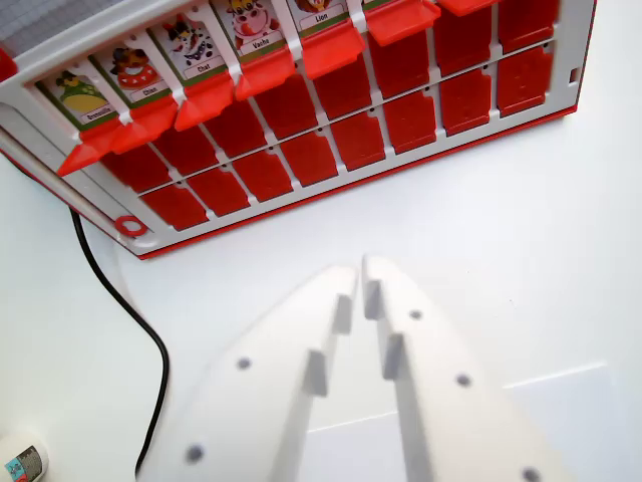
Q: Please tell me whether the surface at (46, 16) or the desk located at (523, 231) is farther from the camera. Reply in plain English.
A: Depth comparison of the surface at (46, 16) and the desk located at (523, 231): the farther is the desk located at (523, 231).
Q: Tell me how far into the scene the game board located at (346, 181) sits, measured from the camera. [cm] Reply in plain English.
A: Looking through the camera, the game board located at (346, 181) is about 22.8 centimeters away.
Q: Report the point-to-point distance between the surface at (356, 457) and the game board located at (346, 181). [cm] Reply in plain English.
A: The vector from the surface at (356, 457) to the game board located at (346, 181) has a length of 19.3 centimeters.
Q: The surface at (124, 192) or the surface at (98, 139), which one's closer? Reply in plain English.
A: Out of the surface at (98, 139) and the surface at (124, 192), closest to the camera is the surface at (98, 139).
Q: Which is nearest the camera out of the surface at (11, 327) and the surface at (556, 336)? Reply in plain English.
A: Of the surface at (11, 327) and the surface at (556, 336), the camera is closer to the surface at (556, 336).
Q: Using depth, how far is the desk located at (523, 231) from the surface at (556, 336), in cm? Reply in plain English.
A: The desk located at (523, 231) and the surface at (556, 336) sit about 7.1 centimeters from each other.
